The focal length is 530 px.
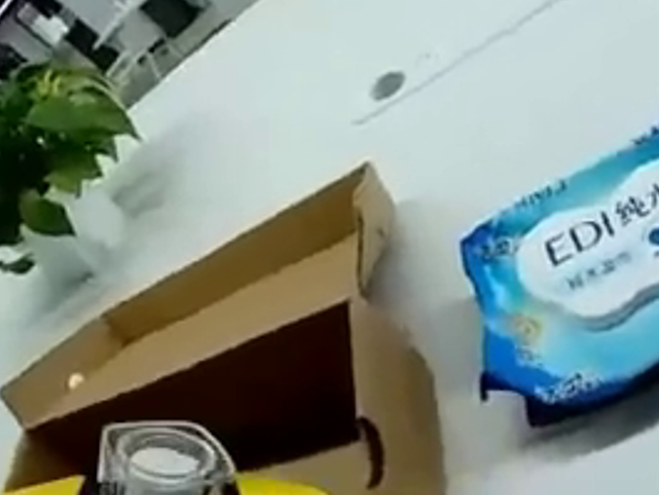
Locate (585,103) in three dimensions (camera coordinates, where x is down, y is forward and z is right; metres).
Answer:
(-0.096, 0.329, 0.187)

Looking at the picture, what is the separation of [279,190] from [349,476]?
299 mm

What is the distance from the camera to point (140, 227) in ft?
2.187

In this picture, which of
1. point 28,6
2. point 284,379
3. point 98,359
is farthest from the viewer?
point 28,6

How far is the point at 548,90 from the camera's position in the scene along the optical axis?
35.9 centimetres

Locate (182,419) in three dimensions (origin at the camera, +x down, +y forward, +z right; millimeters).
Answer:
(107, 304, -87)

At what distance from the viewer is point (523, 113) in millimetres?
363

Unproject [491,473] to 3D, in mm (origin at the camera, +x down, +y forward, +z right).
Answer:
(106, 234, 86)

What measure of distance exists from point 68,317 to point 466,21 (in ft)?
1.998

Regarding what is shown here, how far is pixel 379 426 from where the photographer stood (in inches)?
7.72

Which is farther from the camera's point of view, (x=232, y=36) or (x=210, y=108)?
(x=232, y=36)

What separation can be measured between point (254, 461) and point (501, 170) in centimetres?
25.1

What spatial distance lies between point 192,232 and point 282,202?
0.431 feet

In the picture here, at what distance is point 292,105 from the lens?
1.962 ft

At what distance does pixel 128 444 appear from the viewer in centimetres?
10.9

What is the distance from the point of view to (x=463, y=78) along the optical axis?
0.429 m

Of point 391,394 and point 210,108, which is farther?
point 210,108

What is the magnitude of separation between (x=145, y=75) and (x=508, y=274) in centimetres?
277.4

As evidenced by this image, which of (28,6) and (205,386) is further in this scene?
(28,6)

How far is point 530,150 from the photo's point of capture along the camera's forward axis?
34.1 cm

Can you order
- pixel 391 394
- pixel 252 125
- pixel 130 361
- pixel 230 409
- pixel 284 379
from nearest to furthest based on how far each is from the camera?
1. pixel 391 394
2. pixel 284 379
3. pixel 230 409
4. pixel 130 361
5. pixel 252 125

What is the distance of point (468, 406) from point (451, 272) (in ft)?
0.298

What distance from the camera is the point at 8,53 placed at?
185.13 inches
